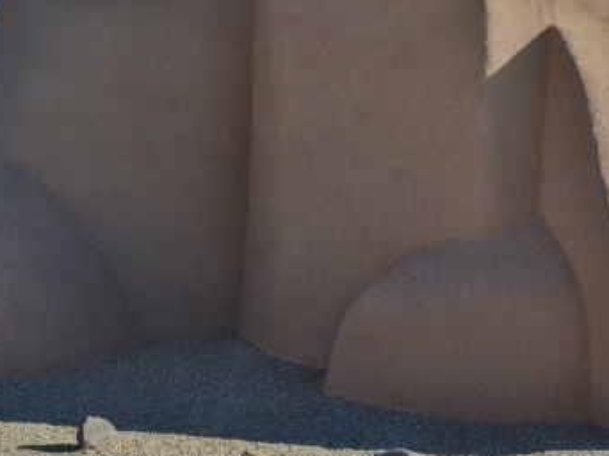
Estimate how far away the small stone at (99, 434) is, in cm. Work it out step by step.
Endpoints: (76, 433), (117, 433)
Actual size ≈ 32.6 cm
Apparent size = 117 - 76 = 41 px
Focal length ≈ 1110 px
Depth = focal length * actual size / apparent size = 1110 * 32.6 / 41 = 882.6 cm
